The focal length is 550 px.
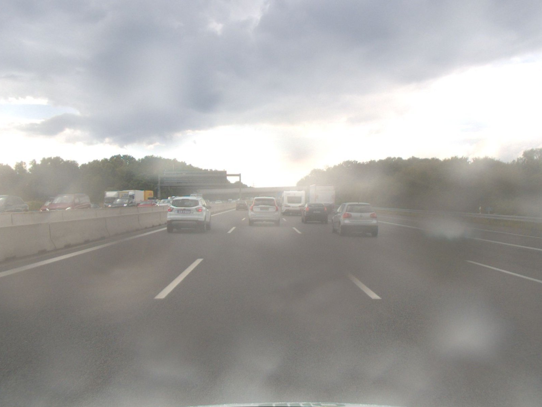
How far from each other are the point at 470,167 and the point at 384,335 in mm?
68272

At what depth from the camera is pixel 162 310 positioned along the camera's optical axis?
7.85 metres

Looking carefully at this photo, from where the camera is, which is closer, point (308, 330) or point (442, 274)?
point (308, 330)

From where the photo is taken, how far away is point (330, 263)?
13.5m

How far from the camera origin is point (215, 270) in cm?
1200

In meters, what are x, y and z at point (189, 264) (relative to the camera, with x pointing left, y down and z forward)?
(2.03, 1.44, 13.63)

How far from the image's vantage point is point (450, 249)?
717 inches

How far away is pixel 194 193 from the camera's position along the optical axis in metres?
24.2

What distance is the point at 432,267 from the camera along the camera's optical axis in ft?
42.7

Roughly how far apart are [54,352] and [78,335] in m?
0.71

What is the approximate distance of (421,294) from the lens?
30.1 feet

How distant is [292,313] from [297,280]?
10.2 feet

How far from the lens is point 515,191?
212 ft

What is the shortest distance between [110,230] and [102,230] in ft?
3.24

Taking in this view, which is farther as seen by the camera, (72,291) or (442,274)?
(442,274)

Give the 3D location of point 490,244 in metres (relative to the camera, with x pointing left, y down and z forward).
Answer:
(-8.22, 1.45, 20.45)

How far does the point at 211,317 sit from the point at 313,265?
21.1 ft

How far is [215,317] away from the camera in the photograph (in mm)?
7232

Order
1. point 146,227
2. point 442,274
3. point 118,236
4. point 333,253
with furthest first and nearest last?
point 146,227
point 118,236
point 333,253
point 442,274

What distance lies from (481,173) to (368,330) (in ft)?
222

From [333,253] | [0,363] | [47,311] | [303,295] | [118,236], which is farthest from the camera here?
[118,236]

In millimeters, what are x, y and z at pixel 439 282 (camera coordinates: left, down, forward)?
(-3230, 1442, 10467)

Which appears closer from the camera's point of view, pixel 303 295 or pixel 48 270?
pixel 303 295
